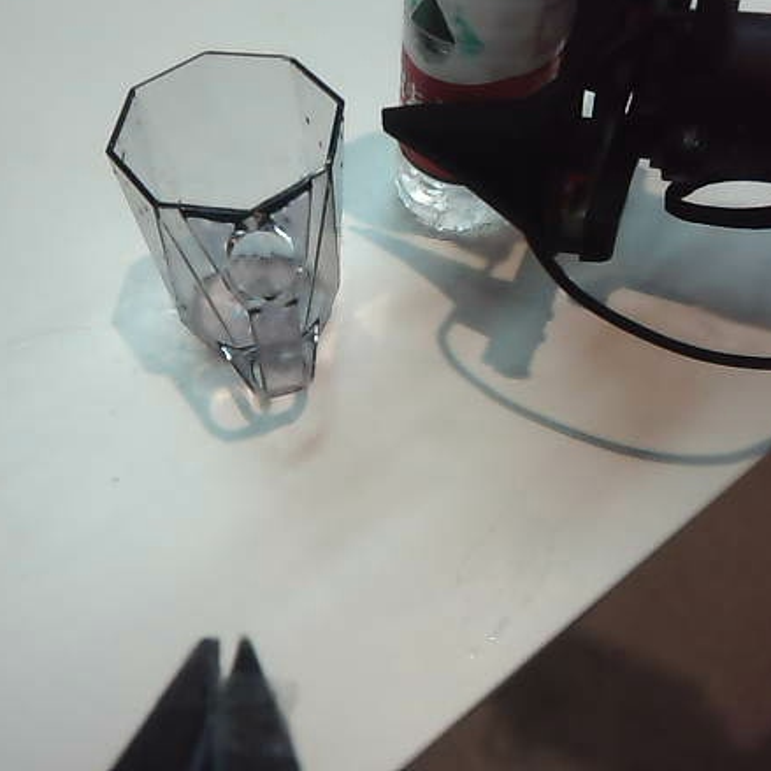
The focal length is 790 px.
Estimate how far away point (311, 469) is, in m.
0.307
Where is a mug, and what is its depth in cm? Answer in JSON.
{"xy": [236, 220], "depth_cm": 24.5}
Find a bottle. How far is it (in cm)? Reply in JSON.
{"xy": [487, 53], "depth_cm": 28.3}
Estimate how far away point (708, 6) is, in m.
0.260
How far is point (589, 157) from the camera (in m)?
0.265
